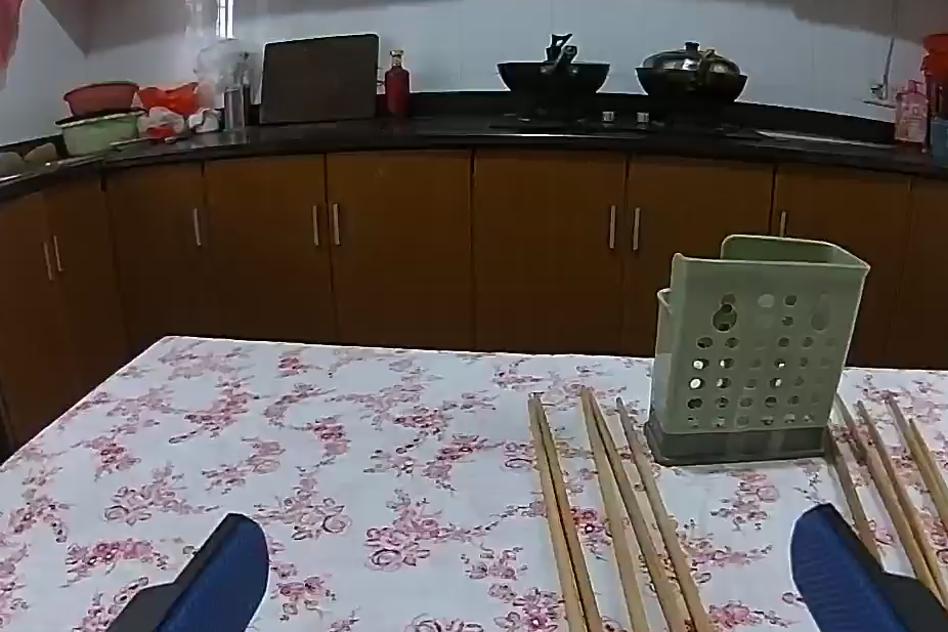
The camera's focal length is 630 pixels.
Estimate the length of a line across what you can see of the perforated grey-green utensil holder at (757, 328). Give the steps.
Actual size ≈ 15.8 cm
Edge pixels: (748, 461), (767, 236)
Size in pixels = √((767 - 748)² + (461 - 236)²) = 226 px
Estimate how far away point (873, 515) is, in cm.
35.1
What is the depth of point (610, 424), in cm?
46.3
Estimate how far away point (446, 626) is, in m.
0.277
